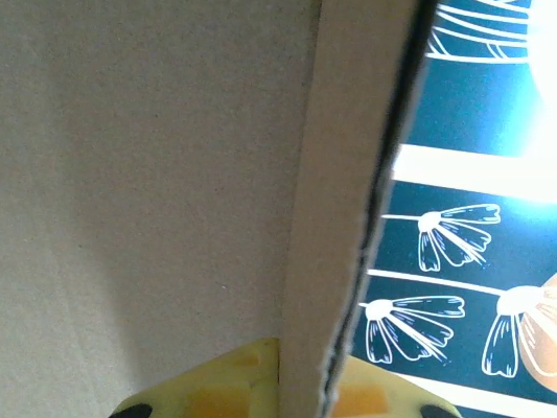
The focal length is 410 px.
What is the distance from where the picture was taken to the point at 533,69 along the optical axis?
39.1 centimetres

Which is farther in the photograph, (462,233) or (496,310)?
(496,310)

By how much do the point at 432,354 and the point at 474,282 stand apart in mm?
136

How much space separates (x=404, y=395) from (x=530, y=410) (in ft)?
2.25

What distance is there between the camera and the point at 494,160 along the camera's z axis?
43.8cm

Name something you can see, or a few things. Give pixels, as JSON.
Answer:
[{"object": "paper box", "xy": [126, 166]}]

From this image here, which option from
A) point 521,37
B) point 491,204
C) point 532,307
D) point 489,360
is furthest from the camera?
point 489,360

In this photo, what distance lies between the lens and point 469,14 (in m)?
0.38

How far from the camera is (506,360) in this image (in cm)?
56.4

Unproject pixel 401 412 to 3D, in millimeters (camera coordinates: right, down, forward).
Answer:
(19, 31, 63)

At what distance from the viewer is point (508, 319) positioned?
1.745 ft

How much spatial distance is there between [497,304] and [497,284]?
3.2cm

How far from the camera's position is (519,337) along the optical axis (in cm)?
54.2

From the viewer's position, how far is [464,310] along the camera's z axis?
0.54 meters

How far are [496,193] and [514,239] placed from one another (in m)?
0.07

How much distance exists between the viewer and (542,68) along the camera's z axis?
0.39m

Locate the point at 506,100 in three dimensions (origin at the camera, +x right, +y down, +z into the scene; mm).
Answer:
(224, -107, 408)

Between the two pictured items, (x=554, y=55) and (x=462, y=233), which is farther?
(x=462, y=233)
